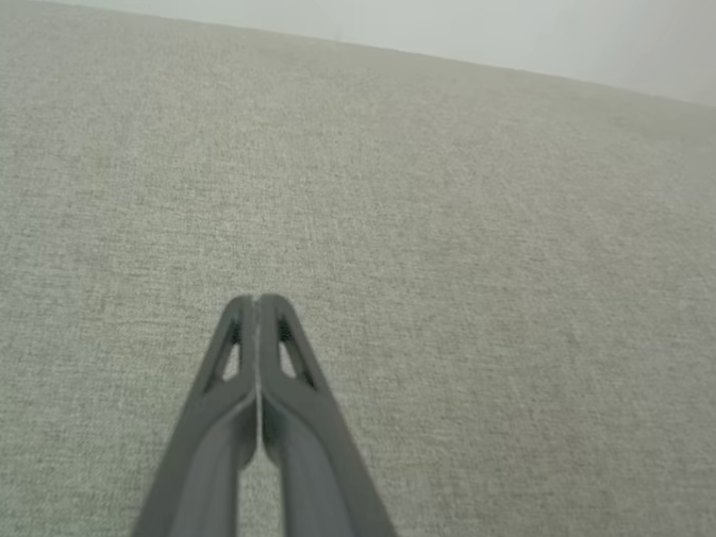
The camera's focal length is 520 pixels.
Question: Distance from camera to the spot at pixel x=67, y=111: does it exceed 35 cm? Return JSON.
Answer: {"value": false}

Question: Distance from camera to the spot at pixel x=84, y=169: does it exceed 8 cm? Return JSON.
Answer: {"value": true}

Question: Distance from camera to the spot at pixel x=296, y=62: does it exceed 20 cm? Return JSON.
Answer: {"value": true}

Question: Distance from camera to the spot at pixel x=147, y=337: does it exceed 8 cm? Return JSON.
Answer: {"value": true}

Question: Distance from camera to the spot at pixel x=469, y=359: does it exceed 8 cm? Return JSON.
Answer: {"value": true}

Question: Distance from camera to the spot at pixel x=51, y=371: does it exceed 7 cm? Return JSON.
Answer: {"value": true}

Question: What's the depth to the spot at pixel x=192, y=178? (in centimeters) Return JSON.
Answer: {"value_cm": 21}

